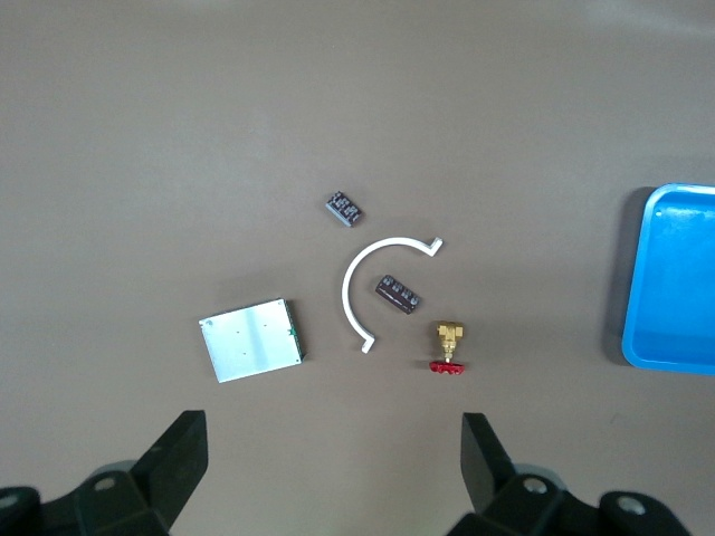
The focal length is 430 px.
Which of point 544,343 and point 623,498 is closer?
point 623,498

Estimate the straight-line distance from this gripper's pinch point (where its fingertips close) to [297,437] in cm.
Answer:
55.6

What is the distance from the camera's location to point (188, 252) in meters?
0.650

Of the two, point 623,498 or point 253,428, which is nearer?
point 623,498

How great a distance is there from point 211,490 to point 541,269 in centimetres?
62.1

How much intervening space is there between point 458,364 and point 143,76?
628 mm

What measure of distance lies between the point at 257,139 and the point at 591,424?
662 mm

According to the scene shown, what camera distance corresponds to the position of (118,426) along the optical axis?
685 millimetres

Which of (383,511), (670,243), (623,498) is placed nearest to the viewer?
(623,498)

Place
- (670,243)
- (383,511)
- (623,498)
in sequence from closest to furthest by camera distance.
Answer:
(623,498)
(670,243)
(383,511)

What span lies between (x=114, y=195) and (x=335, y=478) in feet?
1.809

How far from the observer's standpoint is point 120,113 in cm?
63.0

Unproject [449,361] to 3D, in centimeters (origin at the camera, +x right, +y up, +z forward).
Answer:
(13.4, -13.4, 65.4)

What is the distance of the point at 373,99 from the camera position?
61.6 centimetres

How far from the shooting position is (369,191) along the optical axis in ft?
2.069

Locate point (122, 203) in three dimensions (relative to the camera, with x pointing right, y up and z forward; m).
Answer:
(-0.358, 0.104, 0.645)

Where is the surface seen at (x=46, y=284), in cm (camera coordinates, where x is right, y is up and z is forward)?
(-48.6, -1.8, 66.2)

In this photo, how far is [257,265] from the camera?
64.9 centimetres

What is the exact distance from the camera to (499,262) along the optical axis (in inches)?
25.04

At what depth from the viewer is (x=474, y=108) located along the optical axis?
2.010 feet

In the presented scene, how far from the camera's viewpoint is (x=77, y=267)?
2.158 feet

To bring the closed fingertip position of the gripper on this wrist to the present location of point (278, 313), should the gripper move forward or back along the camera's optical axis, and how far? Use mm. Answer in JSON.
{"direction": "forward", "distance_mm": 459}

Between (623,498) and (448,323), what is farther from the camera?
(448,323)

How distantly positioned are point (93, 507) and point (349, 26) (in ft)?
2.130

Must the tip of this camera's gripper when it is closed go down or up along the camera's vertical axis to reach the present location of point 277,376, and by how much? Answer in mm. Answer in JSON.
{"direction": "down", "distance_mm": 98}

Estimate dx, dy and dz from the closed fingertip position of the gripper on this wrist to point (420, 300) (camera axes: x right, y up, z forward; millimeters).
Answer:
(99, 20, 482)

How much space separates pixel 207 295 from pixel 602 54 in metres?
0.666
